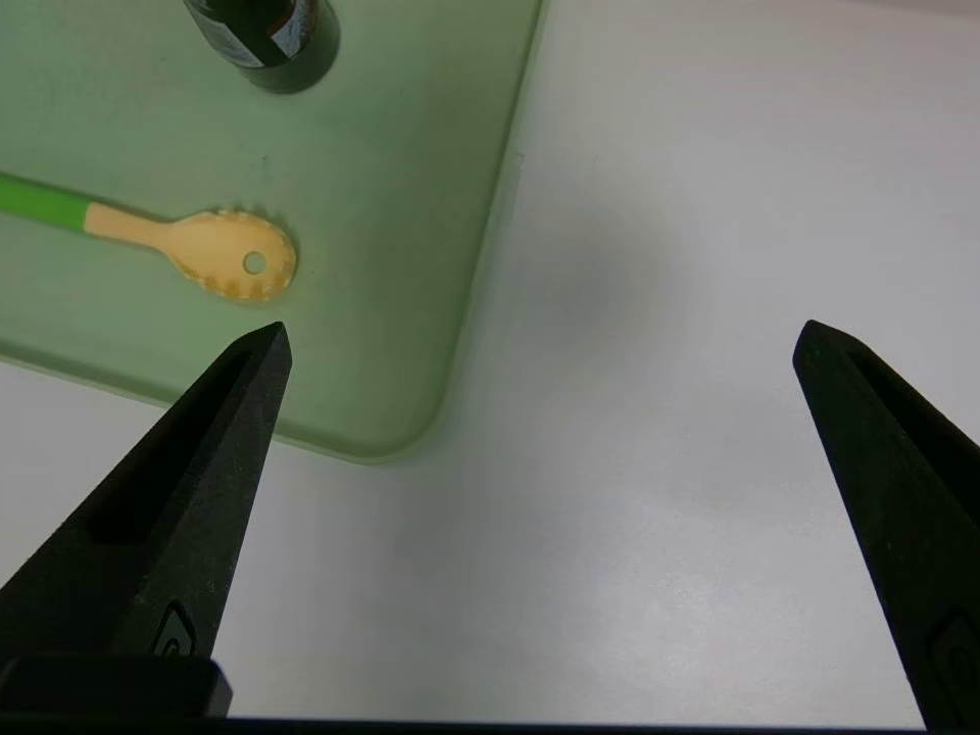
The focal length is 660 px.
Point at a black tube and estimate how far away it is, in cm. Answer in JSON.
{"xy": [262, 31], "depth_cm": 24.0}
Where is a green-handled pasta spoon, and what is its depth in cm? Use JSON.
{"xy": [130, 226], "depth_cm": 28.7}
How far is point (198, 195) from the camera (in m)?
0.297
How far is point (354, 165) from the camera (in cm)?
28.8
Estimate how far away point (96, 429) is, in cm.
30.3
